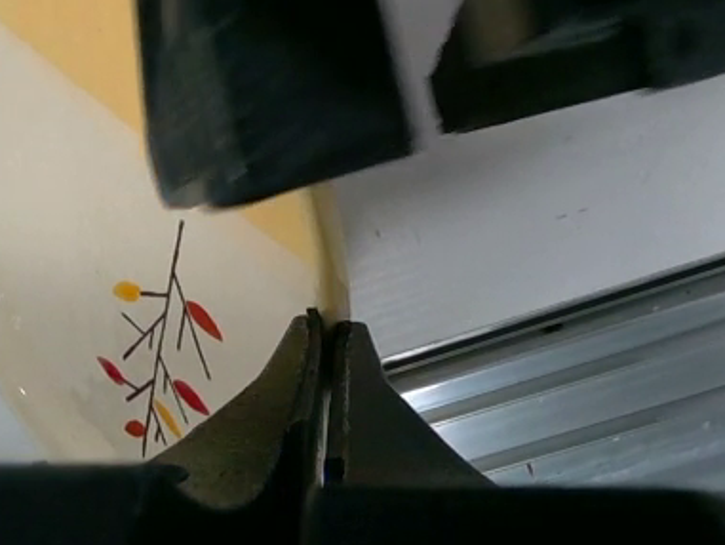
1. How far off is point (529,197) from whoever took this picture in centimeters? Leave out the unit.
27.1
2. camera to point (103,212) distance pls
Report lengths in centimeters. Leave out the unit.
27.2
3. closest to cam between point (404,71) and point (77,431)?
point (404,71)
4. Depth to point (724,494), please. Report lengths in centimeters. Leave out the unit.
31.4
5. Please tell me the depth of point (136,275) as seen from the camera. Report lengths in centimeters. Leave out the unit.
27.9
6. Let me know the depth of point (547,317). Report lengths in centimeters. Leave out the unit.
28.9
